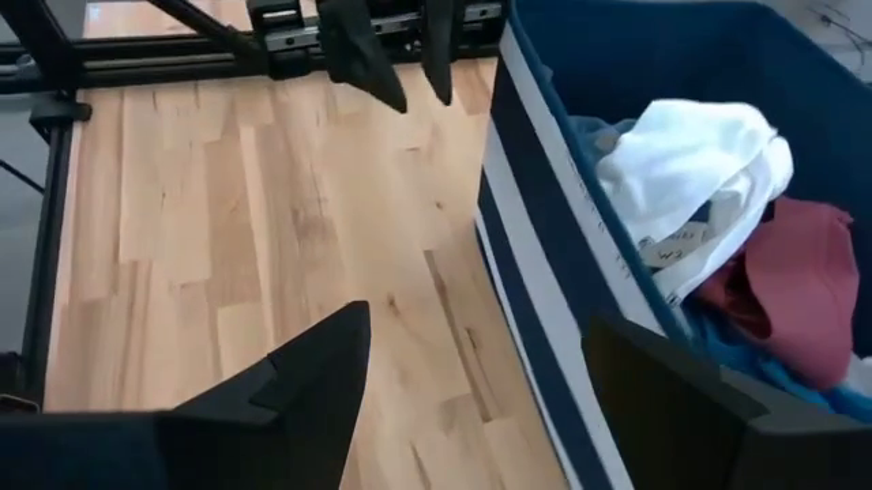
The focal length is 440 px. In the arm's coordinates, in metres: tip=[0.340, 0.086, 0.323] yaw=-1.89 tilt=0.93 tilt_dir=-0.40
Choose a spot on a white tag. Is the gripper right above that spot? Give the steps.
White tag: at (661, 253)
Where the gripper would land: (410, 470)
Error right in the picture ≈ 0.153 m
Error up in the picture ≈ 0.111 m
Picture right, in the arm's axes = (cos(yaw), sin(yaw)) = (cos(-1.89), sin(-1.89)) = (-0.314, -0.949)
Picture up, in the arm's axes = (-sin(yaw), cos(yaw)) = (0.949, -0.314)
Move = error right × picture right + error up × picture up = 0.153 × (-0.314, -0.949) + 0.111 × (0.949, -0.314) = (0.057, -0.180) m
Goal = tip + move = (0.340, 0.086) + (0.057, -0.180) = (0.397, -0.094) m
Length of the move = √(0.057² + (-0.180)²) = 0.189 m
Lined up (within 0.02 m)? 0.189 ≥ 0.02, so no
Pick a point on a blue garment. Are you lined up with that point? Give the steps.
Blue garment: at (718, 340)
Where the gripper would land: (410, 470)
Error right in the picture ≈ 0.205 m
Error up in the picture ≈ 0.067 m
Picture right, in the arm's axes = (cos(yaw), sin(yaw)) = (cos(-1.89), sin(-1.89)) = (-0.314, -0.949)
Picture up, in the arm's axes = (-sin(yaw), cos(yaw)) = (0.949, -0.314)
Move = error right × picture right + error up × picture up = 0.205 × (-0.314, -0.949) + 0.067 × (0.949, -0.314) = (-0.001, -0.216) m
Goal = tip + move = (0.340, 0.086) + (-0.001, -0.216) = (0.339, -0.130) m
Length of the move = √((-0.001)² + (-0.216)²) = 0.216 m
Lined up (within 0.02 m)? 0.216 ≥ 0.02, so no
